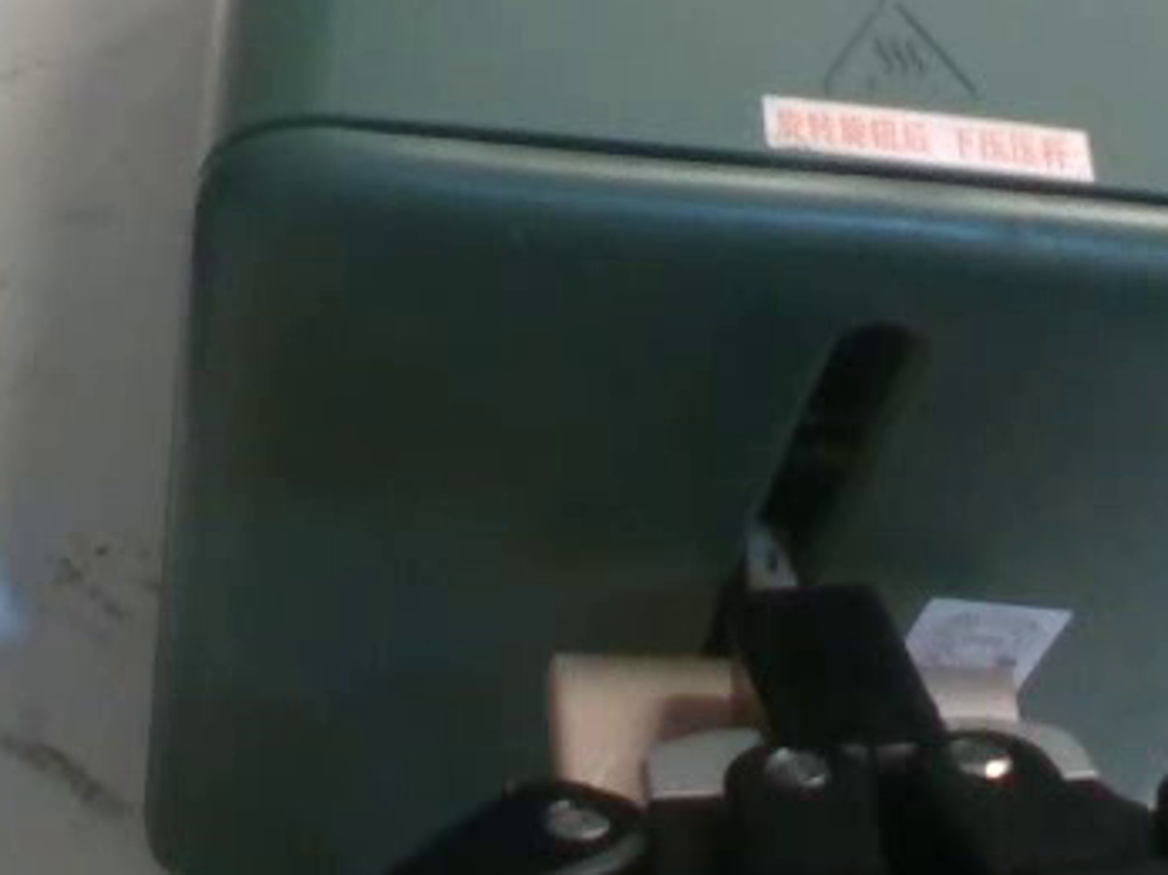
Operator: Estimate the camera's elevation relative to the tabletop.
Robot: About 27.9 cm
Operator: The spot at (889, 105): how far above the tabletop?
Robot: About 15.6 cm
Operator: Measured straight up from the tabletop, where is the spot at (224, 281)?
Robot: About 14.0 cm
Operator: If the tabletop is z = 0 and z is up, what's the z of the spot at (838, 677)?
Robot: About 14.1 cm
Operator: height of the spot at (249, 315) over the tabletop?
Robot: About 13.7 cm
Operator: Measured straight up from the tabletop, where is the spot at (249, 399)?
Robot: About 12.5 cm
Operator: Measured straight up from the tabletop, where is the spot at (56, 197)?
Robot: About 0.0 cm
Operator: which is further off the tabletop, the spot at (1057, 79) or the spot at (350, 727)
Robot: The spot at (1057, 79)
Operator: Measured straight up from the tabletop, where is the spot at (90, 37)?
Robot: About 0.0 cm
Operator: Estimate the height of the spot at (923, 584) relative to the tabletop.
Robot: About 10.4 cm
